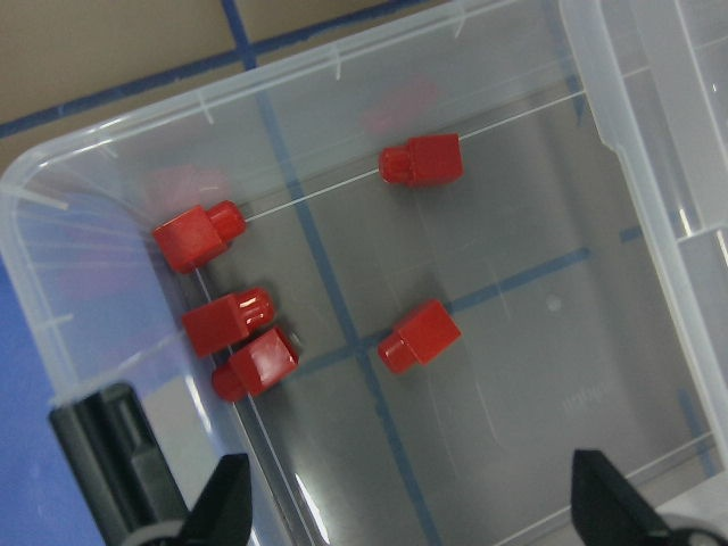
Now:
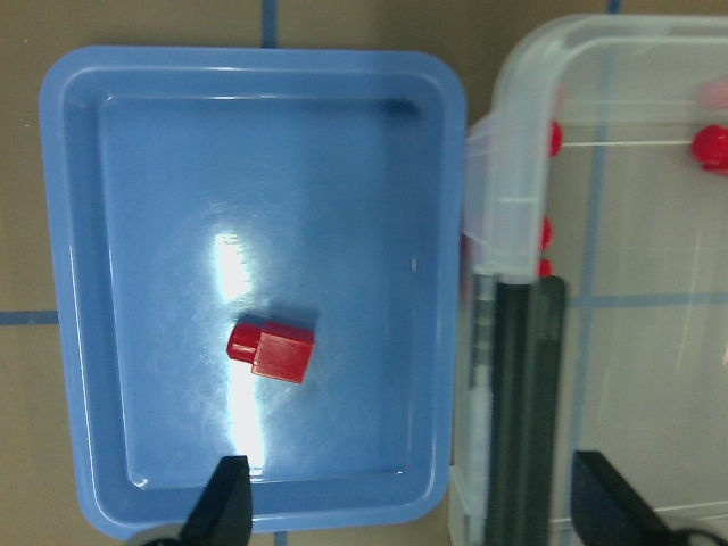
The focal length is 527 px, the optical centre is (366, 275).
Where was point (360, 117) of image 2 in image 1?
hidden
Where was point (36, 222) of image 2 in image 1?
out of view
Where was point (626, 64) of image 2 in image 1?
[145, 156]
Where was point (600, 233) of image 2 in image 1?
[337, 279]
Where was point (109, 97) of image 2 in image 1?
out of view
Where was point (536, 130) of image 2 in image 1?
[26, 258]
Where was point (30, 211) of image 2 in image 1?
out of view
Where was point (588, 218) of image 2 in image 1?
[320, 270]
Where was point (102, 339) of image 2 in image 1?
out of view
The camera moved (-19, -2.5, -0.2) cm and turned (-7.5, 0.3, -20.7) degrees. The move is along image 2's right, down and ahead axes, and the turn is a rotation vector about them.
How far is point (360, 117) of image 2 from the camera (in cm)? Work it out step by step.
Match in image 1: hidden, so can't triangulate
Depth by eye ≈ 36.5 cm
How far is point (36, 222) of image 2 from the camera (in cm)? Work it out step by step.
Match in image 1: out of view, so can't triangulate
Depth by eye ≈ 35.7 cm
